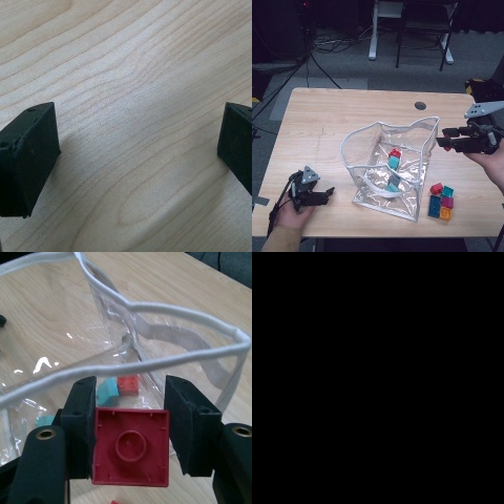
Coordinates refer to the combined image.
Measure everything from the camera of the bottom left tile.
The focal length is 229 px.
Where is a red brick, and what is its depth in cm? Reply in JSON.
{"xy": [129, 447], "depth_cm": 8.8}
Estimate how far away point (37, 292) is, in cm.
48.8
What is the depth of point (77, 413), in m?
0.075
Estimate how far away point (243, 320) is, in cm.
41.9
